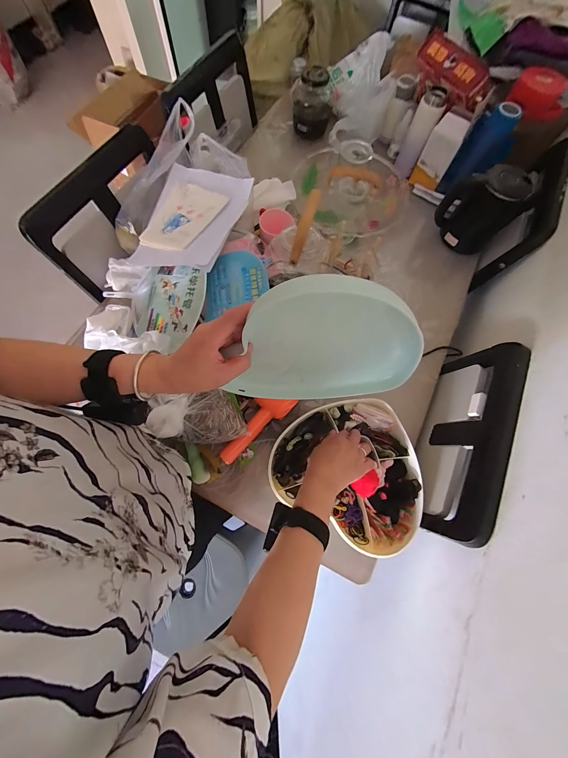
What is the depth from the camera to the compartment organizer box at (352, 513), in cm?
53.7
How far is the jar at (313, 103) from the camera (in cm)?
85.9
